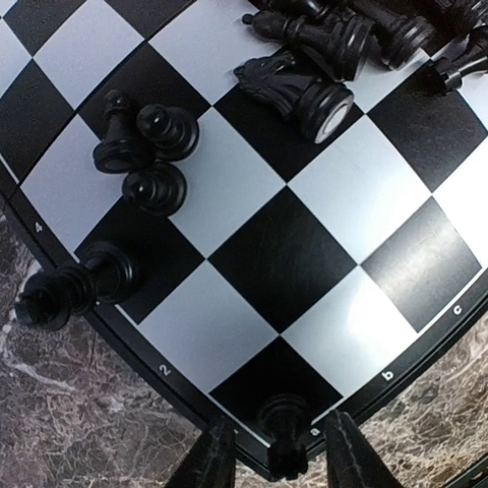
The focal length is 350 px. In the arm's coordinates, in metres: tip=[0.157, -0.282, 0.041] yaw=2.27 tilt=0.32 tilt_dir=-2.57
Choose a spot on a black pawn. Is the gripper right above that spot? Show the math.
Black pawn: pixel (156, 188)
Going straight down, the gripper lands at: (281, 430)
Gap right in the picture ≈ -0.029 m
Gap up in the picture ≈ 0.069 m
Picture right, in the arm's axes = (cos(yaw), sin(yaw)) = (cos(2.27), sin(2.27)) = (-0.644, 0.765)
Picture up, in the arm's axes = (-sin(yaw), cos(yaw)) = (-0.765, -0.644)
Move = gap right * picture right + gap up * picture up = -0.029 * (-0.644, 0.765) + 0.069 * (-0.765, -0.644) = (-0.034, -0.067) m
Target = tip + move = (0.157, -0.282) + (-0.034, -0.067) = (0.123, -0.349) m
Distance to move = sqrt((-0.034)^2 + (-0.067)^2) = 0.075 m
Lined up (within 0.02 m)? 0.075 >= 0.02, so no
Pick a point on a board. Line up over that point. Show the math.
Board: pixel (314, 271)
Going straight down, the gripper lands at: (281, 430)
Gap right in the picture ≈ 0.010 m
Gap up in the picture ≈ 0.045 m
Picture right, in the arm's axes = (cos(yaw), sin(yaw)) = (cos(2.27), sin(2.27)) = (-0.644, 0.765)
Picture up, in the arm's axes = (-sin(yaw), cos(yaw)) = (-0.765, -0.644)
Move = gap right * picture right + gap up * picture up = 0.010 * (-0.644, 0.765) + 0.045 * (-0.765, -0.644) = (-0.041, -0.021) m
Target = tip + move = (0.157, -0.282) + (-0.041, -0.021) = (0.116, -0.303) m
Distance to move = sqrt((-0.041)^2 + (-0.021)^2) = 0.046 m
Lined up before the move (within 0.02 m)? 0.046 >= 0.02, so no
